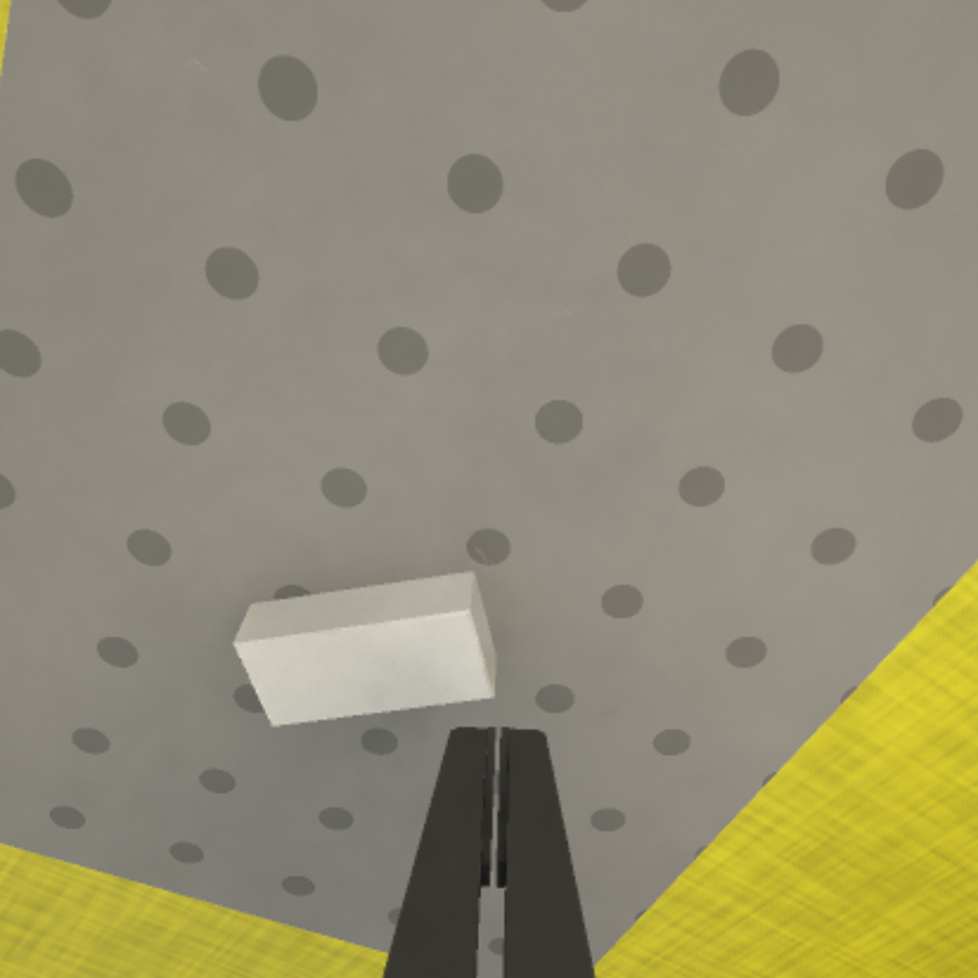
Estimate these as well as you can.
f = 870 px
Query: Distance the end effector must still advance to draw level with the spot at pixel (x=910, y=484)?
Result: 2.4 inches in the pointing direction.
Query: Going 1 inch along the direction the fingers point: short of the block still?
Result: Yes.
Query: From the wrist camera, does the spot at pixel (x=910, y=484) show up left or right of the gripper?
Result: Confirmed: right.
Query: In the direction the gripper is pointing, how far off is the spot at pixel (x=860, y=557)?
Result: 2.4 inches forward.
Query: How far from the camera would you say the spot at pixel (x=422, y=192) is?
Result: Roughly 6.7 inches from the viewpoint.
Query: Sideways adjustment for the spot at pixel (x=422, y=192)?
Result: About 0.6 inches to the left.
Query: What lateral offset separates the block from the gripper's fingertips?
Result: Just about 1.3 inches to the left.
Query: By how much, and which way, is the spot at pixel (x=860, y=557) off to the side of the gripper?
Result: 3.4 inches to the right to line up with the spot at pixel (x=860, y=557).
